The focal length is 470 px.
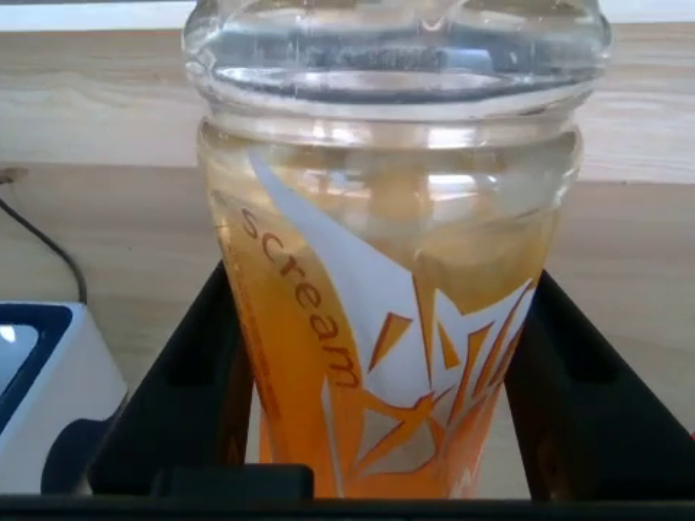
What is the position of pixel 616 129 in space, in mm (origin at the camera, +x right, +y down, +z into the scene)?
(221, -108, 392)

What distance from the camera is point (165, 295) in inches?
11.82

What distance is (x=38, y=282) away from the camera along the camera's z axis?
31.4cm

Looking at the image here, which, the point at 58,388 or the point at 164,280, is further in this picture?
the point at 164,280

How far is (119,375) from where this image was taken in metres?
0.238

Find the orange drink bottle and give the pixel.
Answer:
(384,333)

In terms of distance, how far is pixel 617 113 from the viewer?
1.256 feet

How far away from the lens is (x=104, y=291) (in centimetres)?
30.8

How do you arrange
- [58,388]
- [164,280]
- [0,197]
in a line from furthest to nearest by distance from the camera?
[0,197] > [164,280] > [58,388]

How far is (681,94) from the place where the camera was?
0.369 metres

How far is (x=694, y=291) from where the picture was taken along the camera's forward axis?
30.1cm

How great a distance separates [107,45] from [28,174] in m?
0.152

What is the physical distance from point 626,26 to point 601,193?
5.14 inches

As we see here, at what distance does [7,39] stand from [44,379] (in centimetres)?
36.9

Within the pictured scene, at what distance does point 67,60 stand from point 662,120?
1.652ft

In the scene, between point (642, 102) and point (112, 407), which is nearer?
point (112, 407)

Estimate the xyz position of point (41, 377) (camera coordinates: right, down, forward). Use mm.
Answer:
(-123, 47, 187)

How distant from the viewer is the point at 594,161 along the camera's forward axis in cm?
41.3
